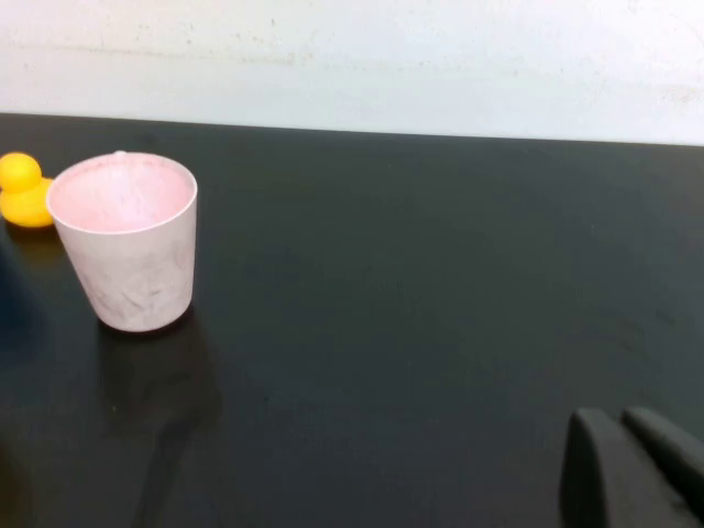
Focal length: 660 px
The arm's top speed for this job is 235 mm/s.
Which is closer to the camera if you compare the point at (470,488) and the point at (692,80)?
The point at (470,488) is nearer the lens.

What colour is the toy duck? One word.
Yellow

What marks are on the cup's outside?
Faint greyish smudges

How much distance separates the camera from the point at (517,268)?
Approximately 50.8 cm.

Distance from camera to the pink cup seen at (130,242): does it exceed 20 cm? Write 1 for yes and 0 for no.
1

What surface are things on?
They are on a dark, slightly shiny flat surface.

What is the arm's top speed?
The arm's top speed is 235 mm/s.

